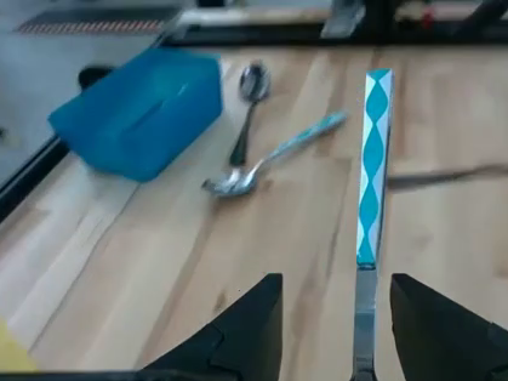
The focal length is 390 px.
Is the breadth of the blue bin smaller than 300 mm? True or false? -> true
Tell me how far it is between the silver spoon seen at (234, 187) and the blue bin seen at (124, 149). Answer in millimetres. Just the number. -> 121
Need depth of the blue bin from the camera. Answer in millimetres. Just the number. -> 402
Give me the range from the camera to the silver spoon seen at (234, 187). Answer in millimetres. Just the number. -> 399
